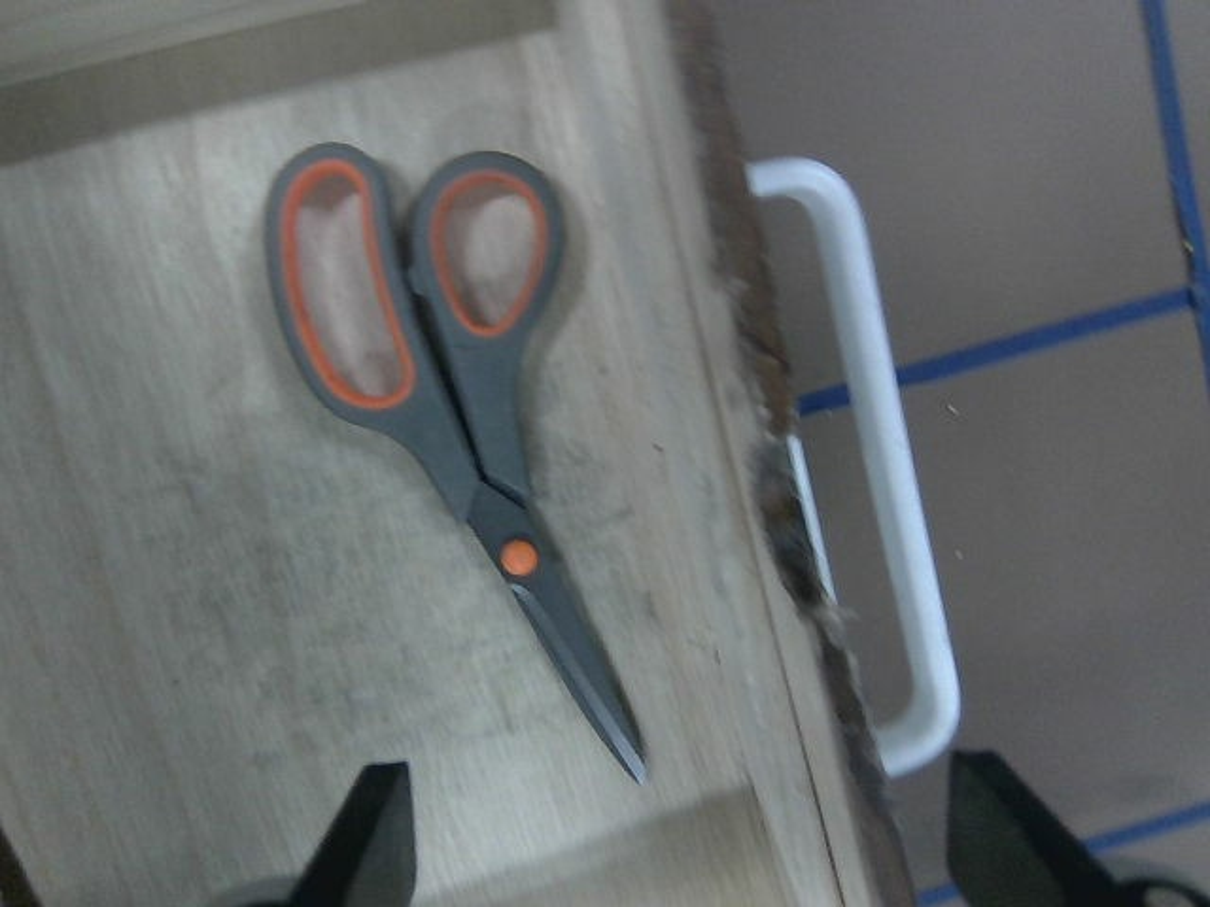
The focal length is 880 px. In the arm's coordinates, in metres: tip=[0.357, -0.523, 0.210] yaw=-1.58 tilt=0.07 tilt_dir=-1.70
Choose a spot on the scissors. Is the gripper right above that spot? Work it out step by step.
Scissors: at (443, 401)
Where the gripper would land: (629, 614)
Error right in the picture ≈ -0.050 m
Error up in the picture ≈ 0.066 m
Picture right, in the arm's axes = (cos(yaw), sin(yaw)) = (cos(-1.58), sin(-1.58)) = (-0.009, -1.000)
Picture up, in the arm's axes = (-sin(yaw), cos(yaw)) = (1.000, -0.009)
Move = error right × picture right + error up × picture up = -0.050 × (-0.009, -1.000) + 0.066 × (1.000, -0.009) = (0.066, 0.049) m
Goal = tip + move = (0.357, -0.523) + (0.066, 0.049) = (0.423, -0.474) m
Distance to move = √(0.066² + 0.049²) = 0.082 m
Lined up (within 0.02 m)? 0.082 ≥ 0.02, so no
